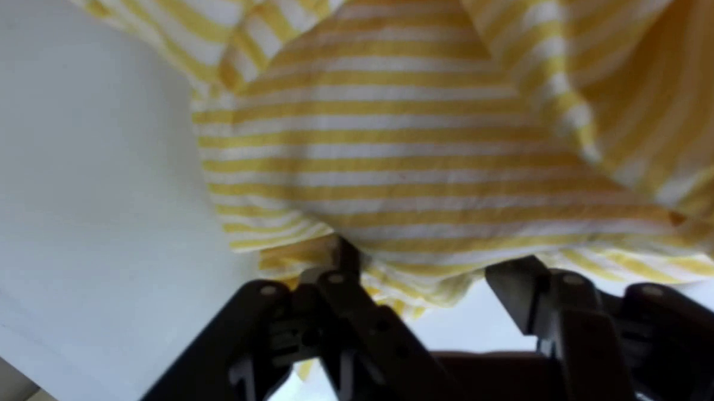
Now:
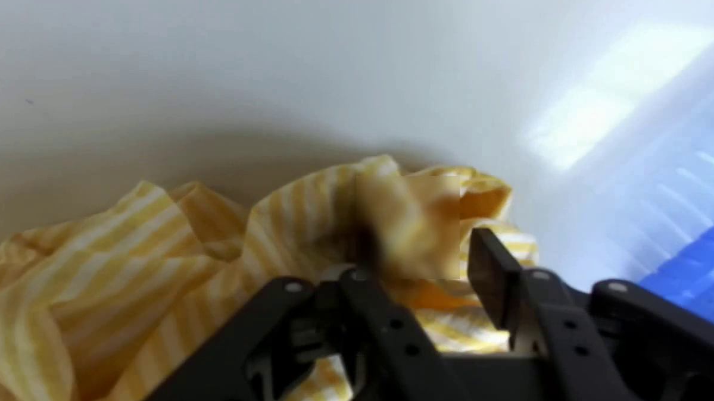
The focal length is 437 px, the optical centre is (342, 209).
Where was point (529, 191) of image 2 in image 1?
out of view
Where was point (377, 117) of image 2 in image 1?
out of view
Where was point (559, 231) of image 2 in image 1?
out of view
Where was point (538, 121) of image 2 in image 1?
out of view
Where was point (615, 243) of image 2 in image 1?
out of view
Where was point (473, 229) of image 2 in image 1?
moved
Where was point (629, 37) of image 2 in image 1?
out of view
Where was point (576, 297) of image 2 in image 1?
on the gripper
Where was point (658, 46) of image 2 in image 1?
out of view
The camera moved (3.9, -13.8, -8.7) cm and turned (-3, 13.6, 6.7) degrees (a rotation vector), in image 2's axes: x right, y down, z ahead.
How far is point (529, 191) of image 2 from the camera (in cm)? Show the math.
In image 1: out of view, so can't triangulate
Estimated depth: about 21.2 cm
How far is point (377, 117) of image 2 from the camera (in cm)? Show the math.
In image 1: out of view, so can't triangulate
Estimated depth: about 18.7 cm
